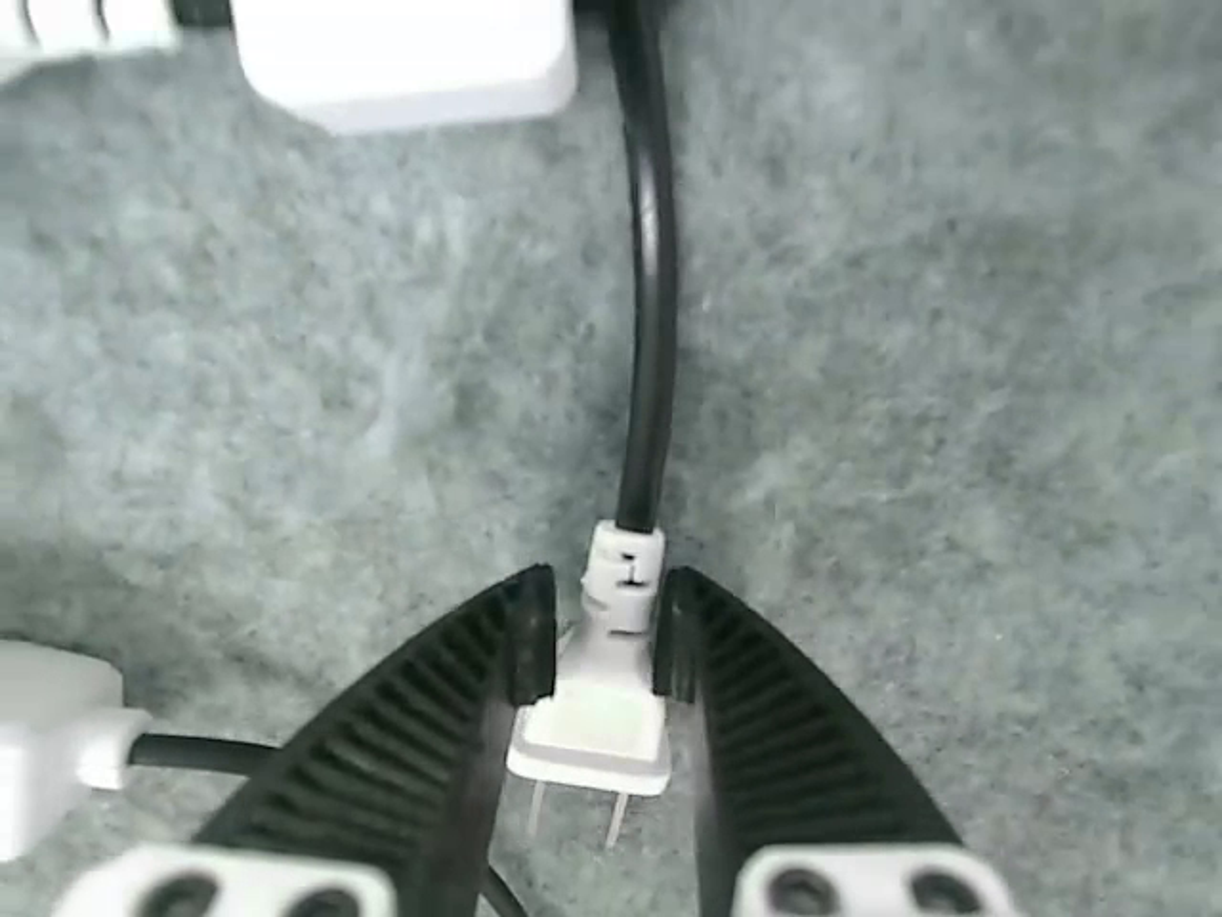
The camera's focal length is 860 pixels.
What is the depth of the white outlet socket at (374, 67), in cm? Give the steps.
True size: about 3.1 cm
Endpoints: (243, 67), (575, 67)
Size in the image = 575 - 243 = 332 px
Depth = focal length * true size / size in the image = 860 * 3.1 / 332 = 8.0 cm
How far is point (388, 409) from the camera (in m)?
0.12
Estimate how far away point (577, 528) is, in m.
0.12
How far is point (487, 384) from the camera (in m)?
0.12
